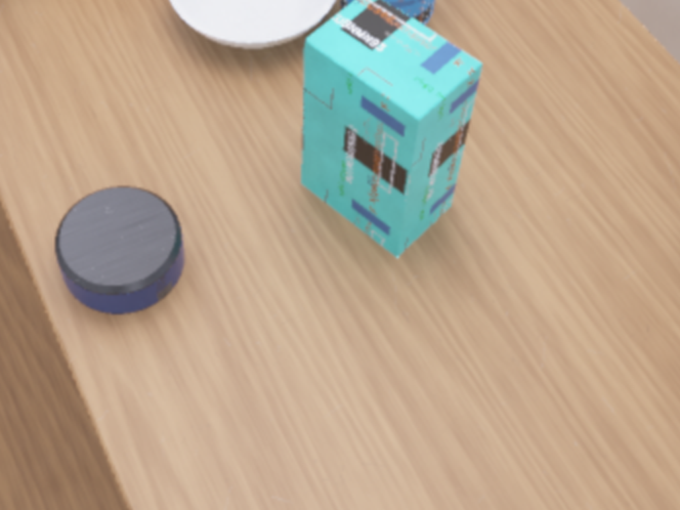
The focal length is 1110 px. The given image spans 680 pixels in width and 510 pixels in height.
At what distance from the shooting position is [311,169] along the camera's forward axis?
76.6 cm

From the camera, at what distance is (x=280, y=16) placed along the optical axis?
87.2cm

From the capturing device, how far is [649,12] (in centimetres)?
112.7

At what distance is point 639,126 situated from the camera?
0.833 metres

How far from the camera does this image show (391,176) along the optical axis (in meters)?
0.698

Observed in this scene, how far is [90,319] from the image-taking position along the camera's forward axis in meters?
0.728

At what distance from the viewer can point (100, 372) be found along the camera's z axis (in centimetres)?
70.9

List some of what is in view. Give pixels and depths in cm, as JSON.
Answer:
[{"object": "box", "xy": [385, 120], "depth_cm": 65.9}]
